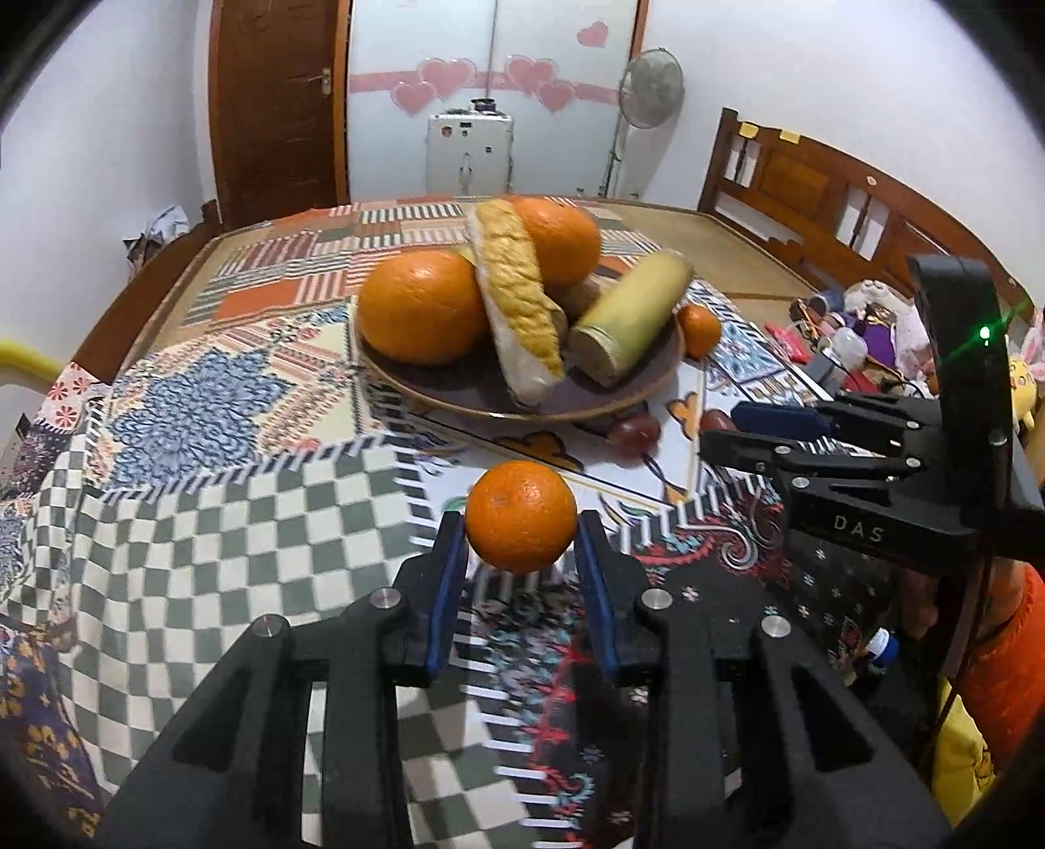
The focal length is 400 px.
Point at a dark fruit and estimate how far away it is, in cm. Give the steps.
Position in the image: (633, 437)
Edges: (629, 417), (640, 456)
Size in the image = sqrt((640 - 629)^2 + (456 - 417)^2) = 41 px
Real size: about 1.9 cm
Depth = focal length * real size / size in the image = 400 * 1.9 / 41 = 18.5 cm
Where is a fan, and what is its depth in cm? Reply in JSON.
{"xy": [651, 93], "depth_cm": 123.4}
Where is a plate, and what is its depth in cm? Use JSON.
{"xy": [469, 387], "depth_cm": 19.5}
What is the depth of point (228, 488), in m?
0.150
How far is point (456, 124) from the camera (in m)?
1.304
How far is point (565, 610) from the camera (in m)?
0.130
